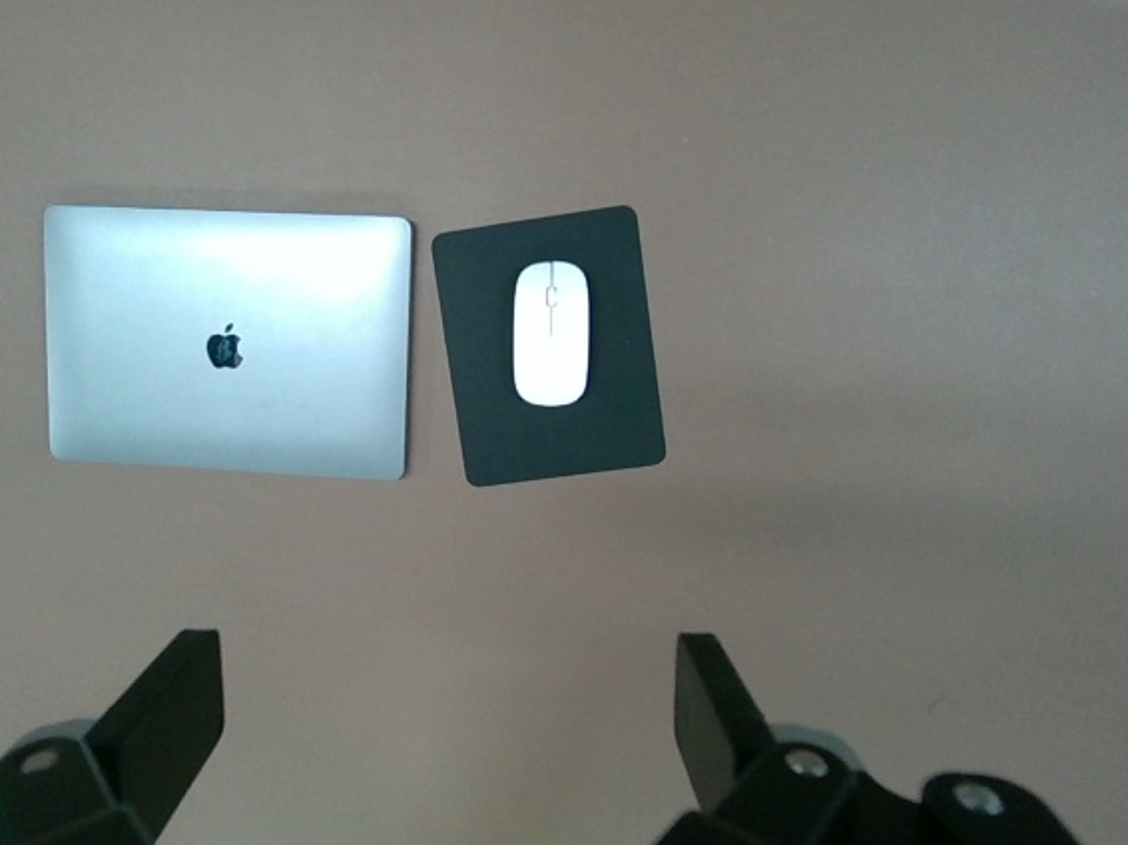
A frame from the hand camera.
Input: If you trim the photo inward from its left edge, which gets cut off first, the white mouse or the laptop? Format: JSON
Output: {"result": "the laptop"}
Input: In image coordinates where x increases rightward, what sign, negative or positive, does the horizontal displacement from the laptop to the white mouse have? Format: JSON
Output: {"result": "positive"}
